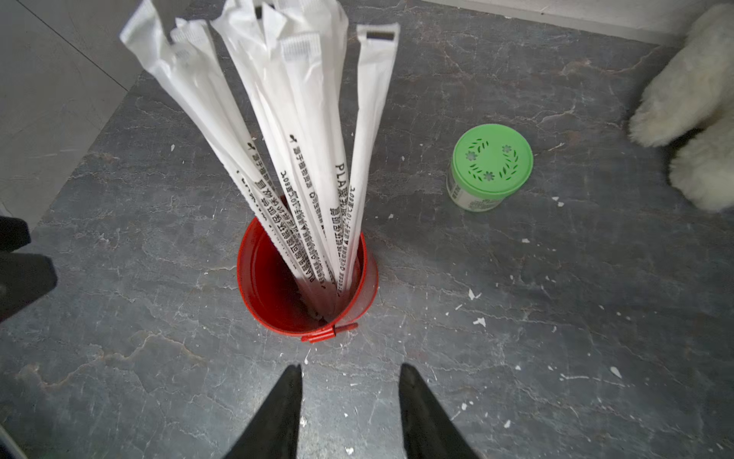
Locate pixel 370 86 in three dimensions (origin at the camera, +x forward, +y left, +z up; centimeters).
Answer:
(10.7, -0.7, 5.6)

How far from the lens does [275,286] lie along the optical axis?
21.9 cm

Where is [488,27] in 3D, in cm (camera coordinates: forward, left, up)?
(32.8, -17.3, 24.1)

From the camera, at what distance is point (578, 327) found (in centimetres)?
23.4

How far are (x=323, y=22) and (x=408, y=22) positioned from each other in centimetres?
33.5

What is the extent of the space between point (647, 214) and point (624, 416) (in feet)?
0.561

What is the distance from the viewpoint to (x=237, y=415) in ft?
0.877

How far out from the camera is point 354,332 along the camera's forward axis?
267 mm

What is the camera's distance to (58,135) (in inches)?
16.70

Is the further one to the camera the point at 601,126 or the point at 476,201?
the point at 601,126

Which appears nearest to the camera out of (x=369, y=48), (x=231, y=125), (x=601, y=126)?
(x=369, y=48)

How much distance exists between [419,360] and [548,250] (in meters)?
0.164

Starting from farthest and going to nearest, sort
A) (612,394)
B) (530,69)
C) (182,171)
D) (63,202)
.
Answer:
(63,202)
(182,171)
(530,69)
(612,394)

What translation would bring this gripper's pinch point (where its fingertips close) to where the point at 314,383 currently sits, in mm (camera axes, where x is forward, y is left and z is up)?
(167, 41, -95)

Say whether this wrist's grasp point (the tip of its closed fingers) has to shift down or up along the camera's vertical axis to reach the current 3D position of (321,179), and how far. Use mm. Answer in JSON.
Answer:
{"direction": "up", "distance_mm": 77}

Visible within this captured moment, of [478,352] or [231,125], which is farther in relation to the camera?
[478,352]

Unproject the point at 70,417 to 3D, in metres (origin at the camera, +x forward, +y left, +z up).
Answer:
(0.300, 0.332, -0.205)

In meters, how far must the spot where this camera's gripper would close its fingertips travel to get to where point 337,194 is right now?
0.091

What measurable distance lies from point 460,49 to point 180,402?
0.512m

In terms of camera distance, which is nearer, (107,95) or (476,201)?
(476,201)

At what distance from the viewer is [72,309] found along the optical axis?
0.337 m

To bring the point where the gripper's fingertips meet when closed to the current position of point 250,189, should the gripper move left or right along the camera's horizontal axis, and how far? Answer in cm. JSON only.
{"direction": "left", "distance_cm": 6.2}

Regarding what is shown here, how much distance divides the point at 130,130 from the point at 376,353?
1.559 ft

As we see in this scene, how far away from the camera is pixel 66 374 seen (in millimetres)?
315

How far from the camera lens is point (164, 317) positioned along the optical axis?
12.21 inches

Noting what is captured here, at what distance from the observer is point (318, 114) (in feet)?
0.379

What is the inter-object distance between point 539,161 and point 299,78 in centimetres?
28.3
